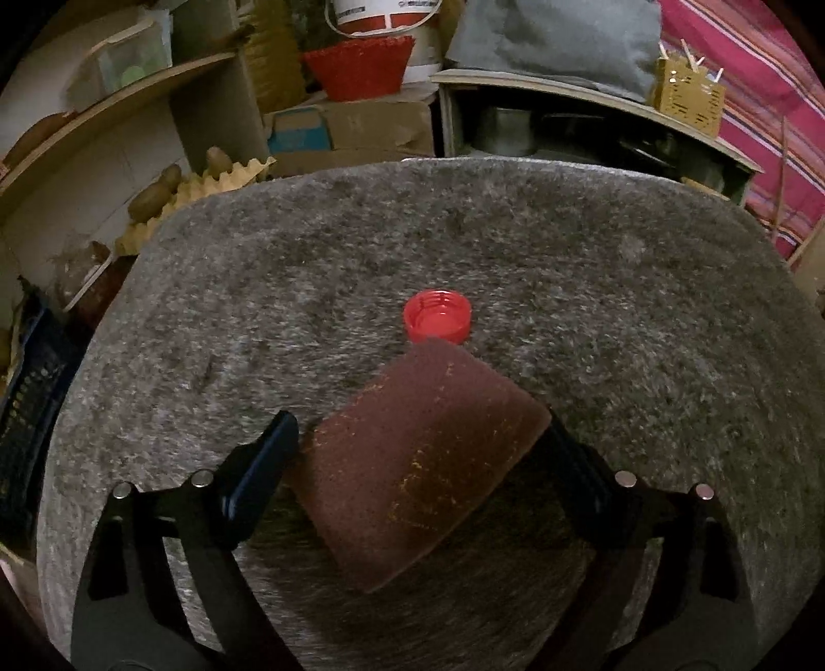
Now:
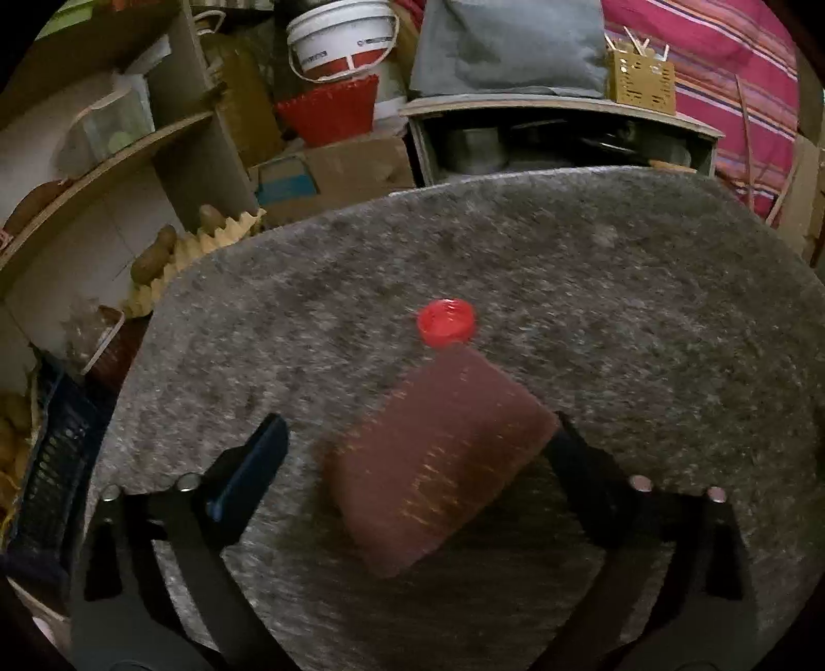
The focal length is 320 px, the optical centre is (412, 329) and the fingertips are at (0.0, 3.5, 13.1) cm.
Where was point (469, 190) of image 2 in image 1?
[490, 168]
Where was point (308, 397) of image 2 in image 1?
[267, 379]
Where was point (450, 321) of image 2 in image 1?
[442, 317]
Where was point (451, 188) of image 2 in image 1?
[471, 163]
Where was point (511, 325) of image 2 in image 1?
[512, 334]
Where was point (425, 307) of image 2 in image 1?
[416, 295]
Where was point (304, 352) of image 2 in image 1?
[274, 325]
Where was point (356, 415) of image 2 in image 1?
[316, 411]
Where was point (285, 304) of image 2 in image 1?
[265, 266]
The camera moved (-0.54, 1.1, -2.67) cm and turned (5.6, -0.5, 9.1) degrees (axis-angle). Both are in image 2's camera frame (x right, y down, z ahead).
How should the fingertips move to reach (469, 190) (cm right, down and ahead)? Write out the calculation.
Match in image 1: (490, 168)
Lens distortion: too large to triangulate
Depth by eye ≈ 27.3 cm
Right of the camera ≈ 5.3 cm
Down from the camera ≈ -12.9 cm
From the fingertips = (right, down, depth) - fingertips = (5.3, -12.9, 27.3) - (0.0, 3.5, 13.1) = (5.3, -16.4, 14.2) cm
Between the fingers? no
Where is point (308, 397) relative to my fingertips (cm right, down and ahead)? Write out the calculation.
Match in image 1: (267, 379)
Lens distortion: small
Corrected for the turn = (267, 379) rotated by (-5.6, 0.5, -9.1) degrees = (279, 434)
Parallax in y = 434 - 397 = 37 px
Pixels from centre = 434 - 329 = 105 px
Depth = (focal length × move down - pixels from centre × move ahead) / parallax = (320 × 1.1 - 105 × (-2.67)) / 37 = (352 - (-280.35)) / 37 = 632.35 / 37 = 17.1 cm
Right of the camera ≈ -5.9 cm
Down from the camera ≈ 3.9 cm
From the fingertips = (right, down, depth) - fingertips = (-5.9, 3.9, 17.1) - (0.0, 3.5, 13.1) = (-5.9, 0.4, 4.0) cm
Between the fingers? no
